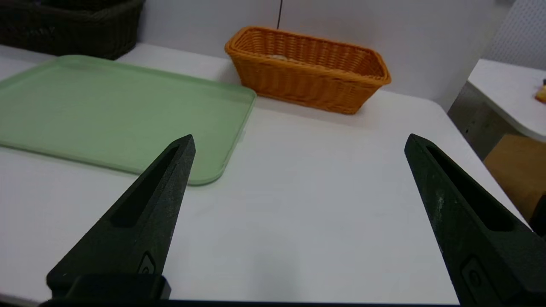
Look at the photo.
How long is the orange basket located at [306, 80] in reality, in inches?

10.6

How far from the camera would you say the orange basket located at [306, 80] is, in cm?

47.7

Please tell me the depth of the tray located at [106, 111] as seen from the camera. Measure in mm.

418

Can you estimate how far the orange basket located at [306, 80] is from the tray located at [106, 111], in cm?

32.2

